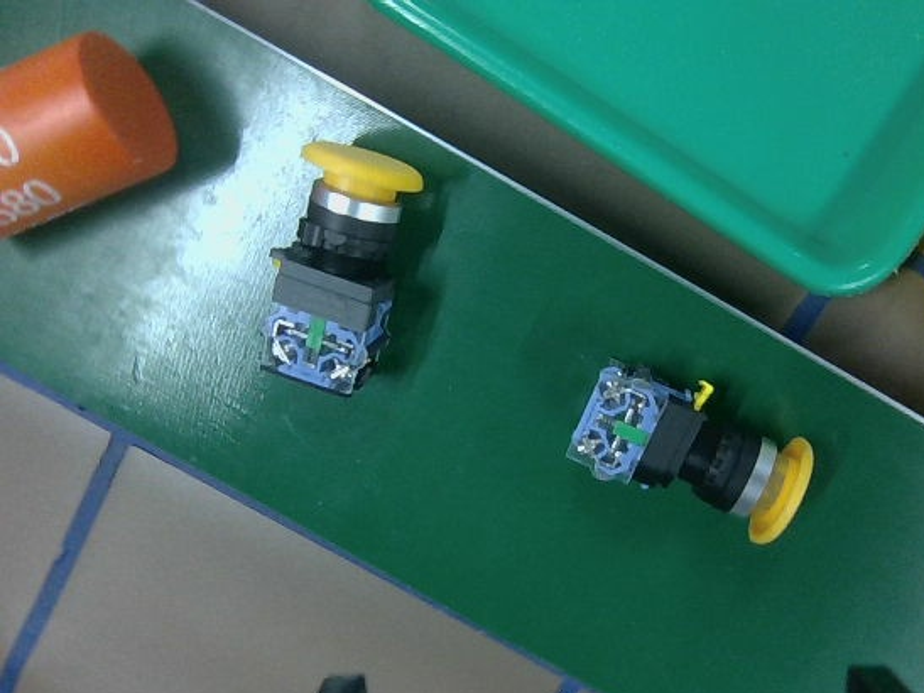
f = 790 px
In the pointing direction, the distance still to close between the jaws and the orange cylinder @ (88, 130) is 9.8 centimeters.
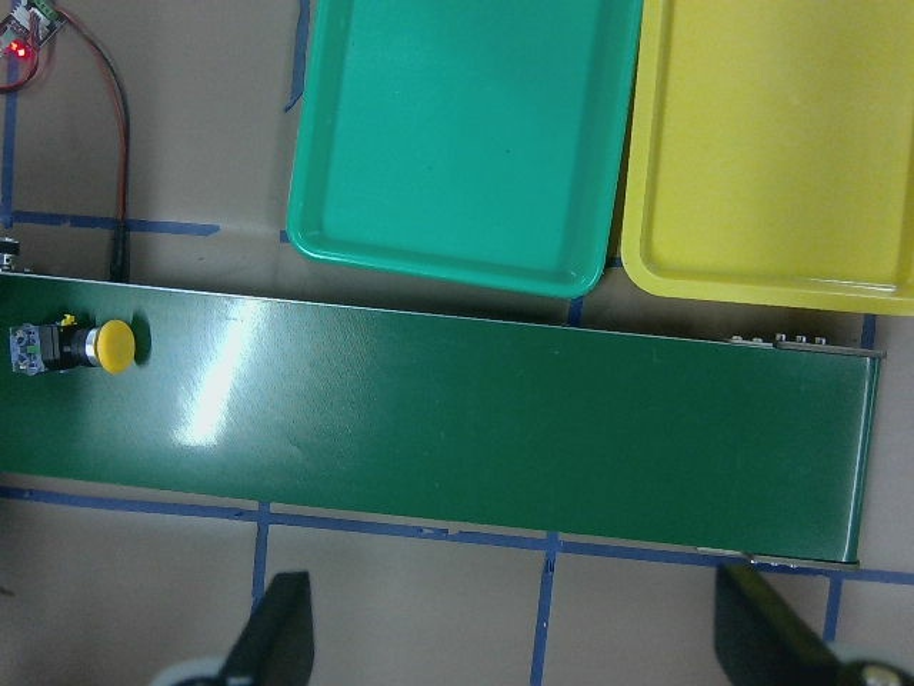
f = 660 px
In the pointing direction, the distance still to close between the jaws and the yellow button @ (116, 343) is 32.0 centimeters.
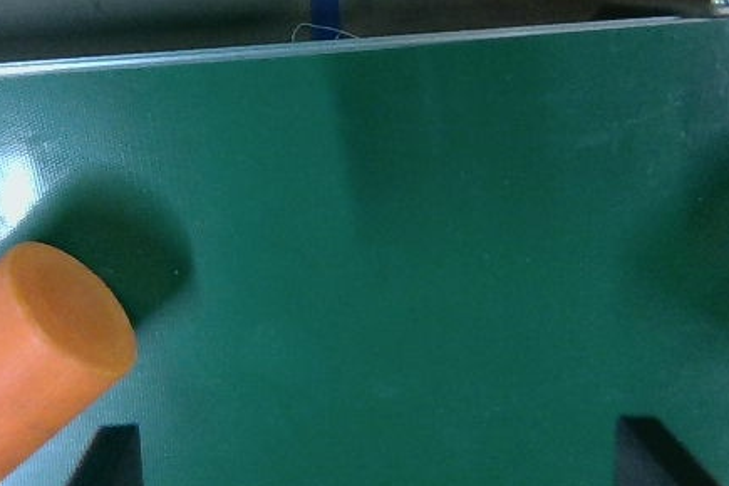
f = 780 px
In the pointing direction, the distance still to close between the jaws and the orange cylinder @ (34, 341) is 3.1 centimeters.
